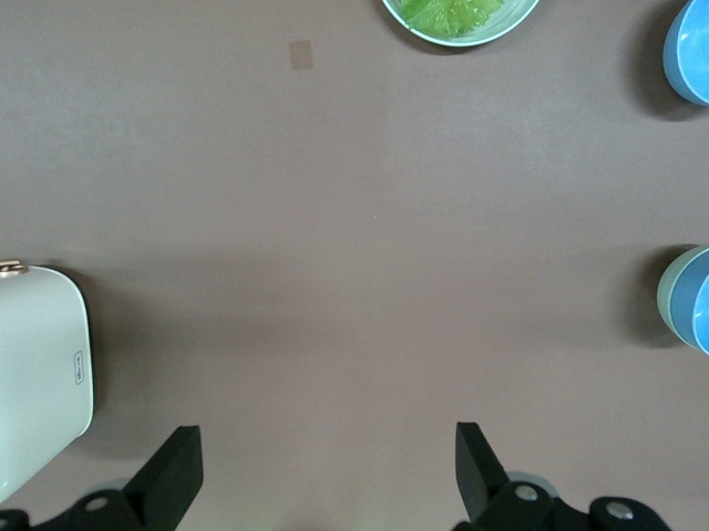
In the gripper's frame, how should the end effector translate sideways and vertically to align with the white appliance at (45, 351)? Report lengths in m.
0.326 m left, 0.051 m down
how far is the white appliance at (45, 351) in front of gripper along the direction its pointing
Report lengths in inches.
11.4 in
